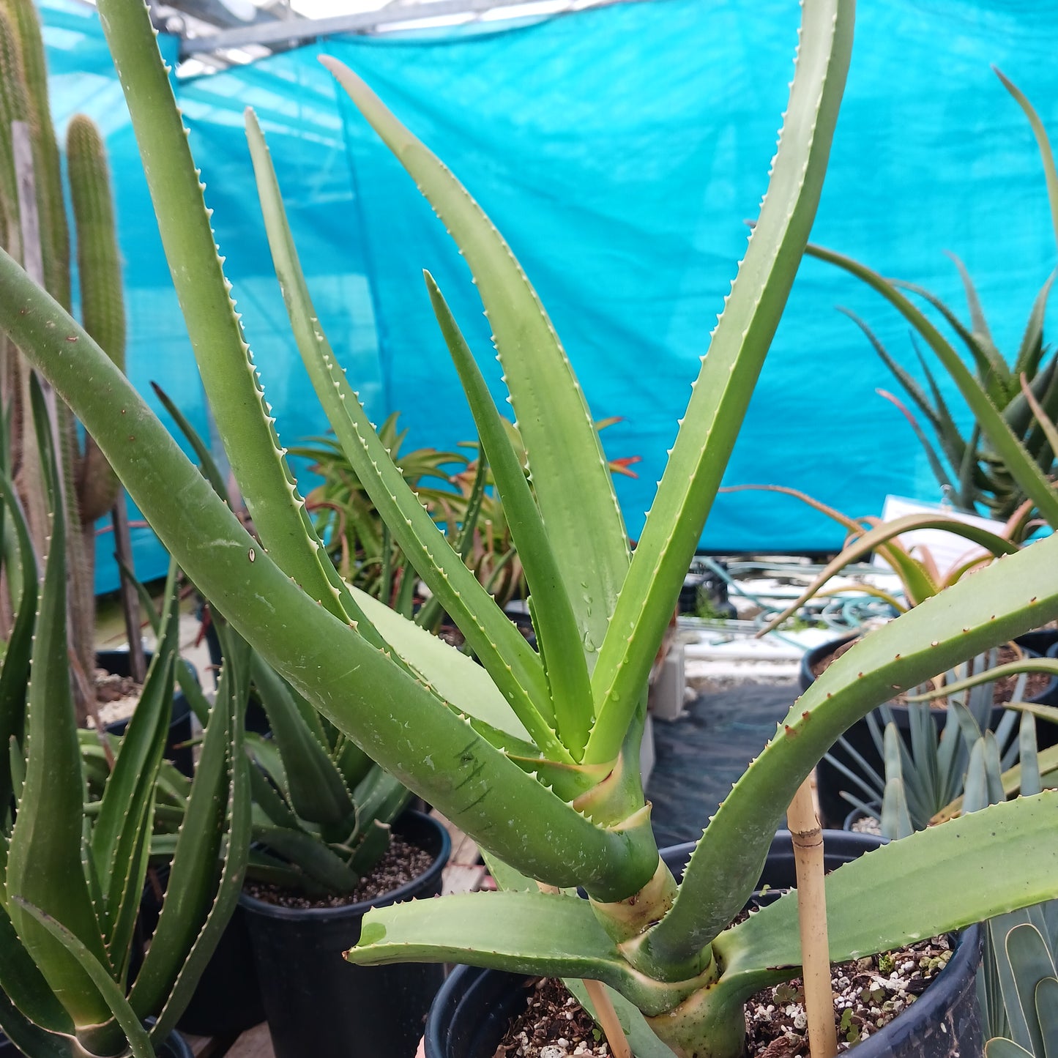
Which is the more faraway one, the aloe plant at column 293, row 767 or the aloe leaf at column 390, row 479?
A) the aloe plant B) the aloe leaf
A
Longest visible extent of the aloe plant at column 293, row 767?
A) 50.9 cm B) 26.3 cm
A
